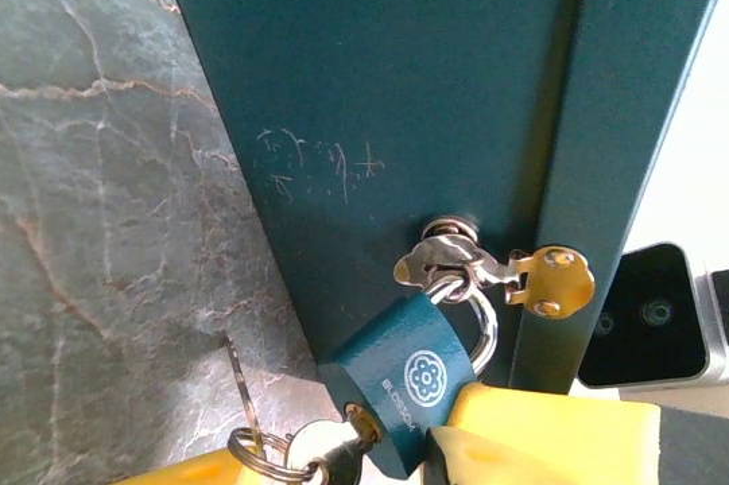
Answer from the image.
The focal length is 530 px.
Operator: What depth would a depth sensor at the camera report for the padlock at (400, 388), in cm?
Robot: 9.3 centimetres
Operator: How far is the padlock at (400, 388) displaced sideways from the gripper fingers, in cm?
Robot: 1.1 centimetres to the right
